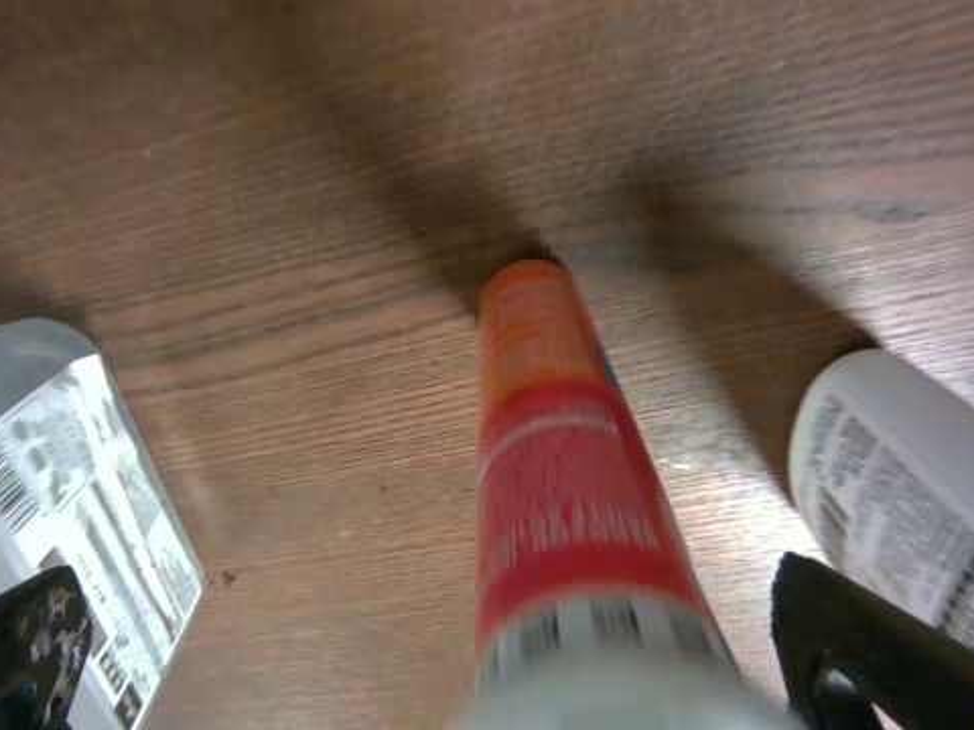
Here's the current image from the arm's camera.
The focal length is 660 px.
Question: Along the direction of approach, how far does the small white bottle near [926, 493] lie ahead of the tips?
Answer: 1.5 in

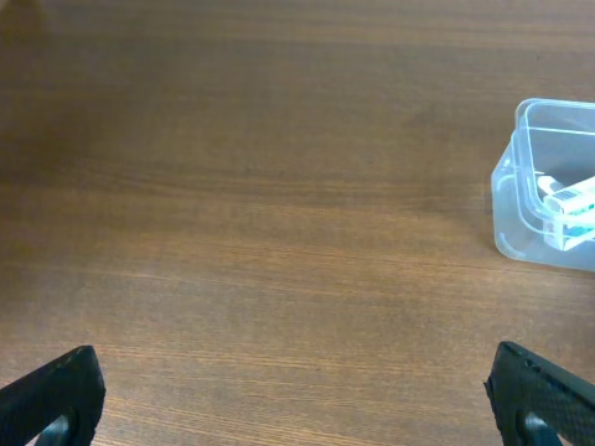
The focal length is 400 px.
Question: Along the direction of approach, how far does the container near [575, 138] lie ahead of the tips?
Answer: 12.6 in

